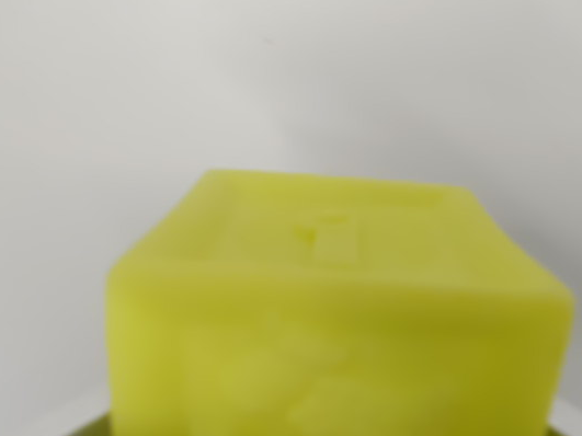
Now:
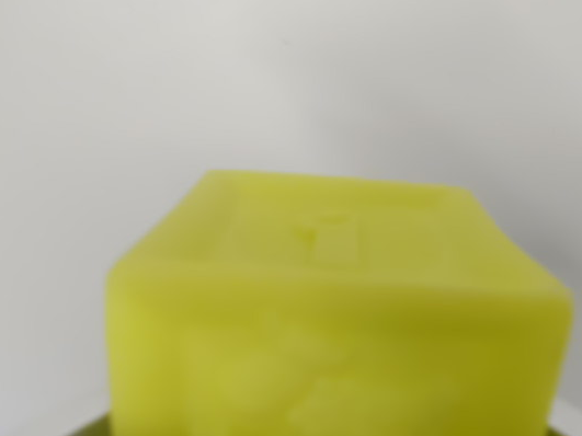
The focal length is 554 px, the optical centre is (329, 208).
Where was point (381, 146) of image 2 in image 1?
[399, 177]
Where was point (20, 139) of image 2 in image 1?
out of view
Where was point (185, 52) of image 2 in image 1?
[136, 54]
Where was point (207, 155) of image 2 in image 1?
[168, 189]
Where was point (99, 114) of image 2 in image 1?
[23, 137]
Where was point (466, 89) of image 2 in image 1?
[512, 103]
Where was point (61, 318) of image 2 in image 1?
out of view
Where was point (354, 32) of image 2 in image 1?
[363, 27]
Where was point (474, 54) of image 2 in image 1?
[523, 56]
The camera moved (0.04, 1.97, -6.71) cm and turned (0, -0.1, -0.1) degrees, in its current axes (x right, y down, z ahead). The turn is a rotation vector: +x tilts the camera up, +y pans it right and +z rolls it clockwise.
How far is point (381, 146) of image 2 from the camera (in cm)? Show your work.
In image 1: (399, 177)
Lens distortion: small
With the camera's turn undone = (399, 177) rotated by (0, 0.1, 0.1) degrees = (400, 177)
Shift in y = 177 - 146 = 31 px
Pixels from centre = 177 - 208 = -31 px
Depth = (focal length · move down - pixels from centre · move ahead) / shift = (554 · 1.97 - (-31) · (-6.71)) / 31 = (1091.38 - 208.01) / 31 = 883.37 / 31 = 28.5 cm
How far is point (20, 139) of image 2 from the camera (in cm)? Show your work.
In image 1: out of view, so can't triangulate
Depth by eye ≈ 27.5 cm
